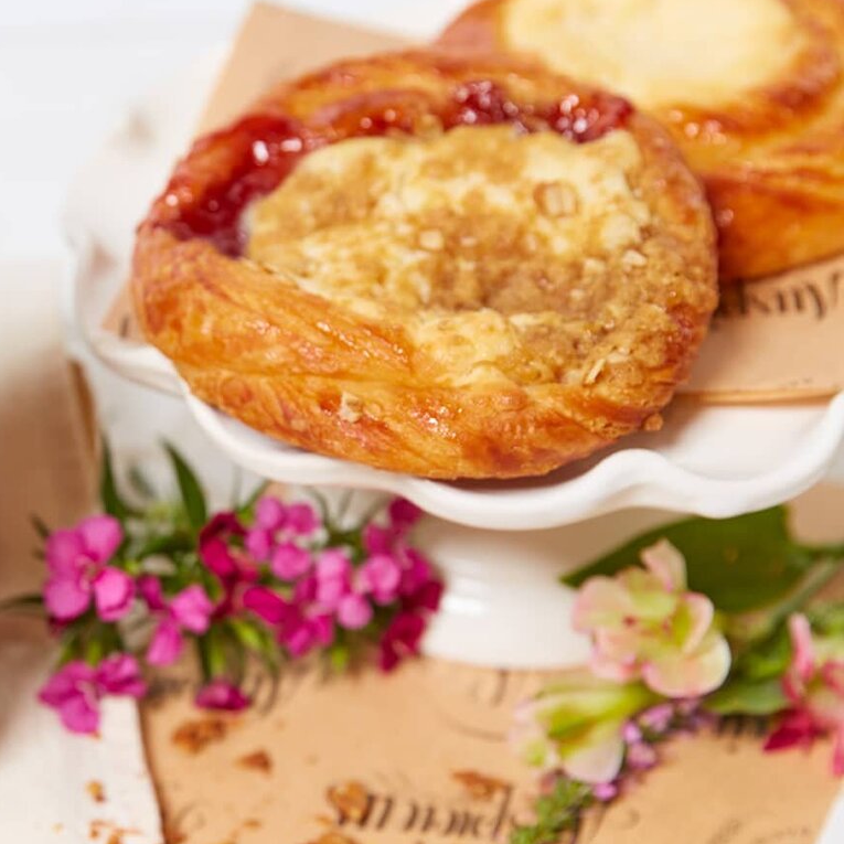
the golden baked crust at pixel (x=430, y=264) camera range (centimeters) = 60.7
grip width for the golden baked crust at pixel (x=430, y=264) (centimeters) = 11.9
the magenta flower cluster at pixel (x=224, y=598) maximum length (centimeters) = 8.5
